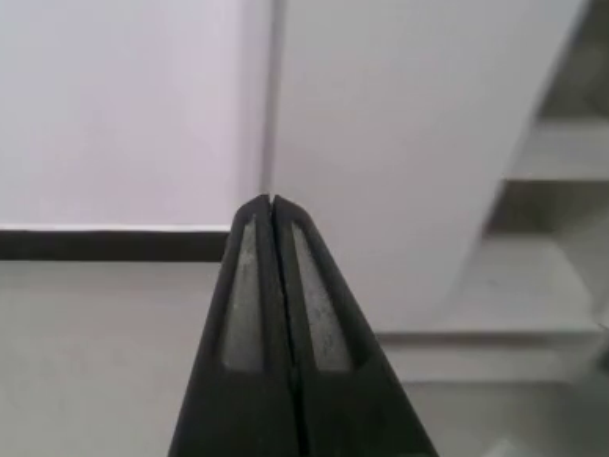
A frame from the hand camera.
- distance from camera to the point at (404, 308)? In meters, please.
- 0.739m from the camera.
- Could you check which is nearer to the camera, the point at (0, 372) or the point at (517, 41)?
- That would be the point at (517, 41).
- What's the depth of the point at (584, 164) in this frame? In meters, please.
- That's 0.722m.
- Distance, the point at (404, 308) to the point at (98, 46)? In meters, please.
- Just about 0.576m.
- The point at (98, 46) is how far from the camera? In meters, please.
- That's 0.708m.
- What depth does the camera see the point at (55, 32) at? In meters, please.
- Roughly 0.687m from the viewpoint.
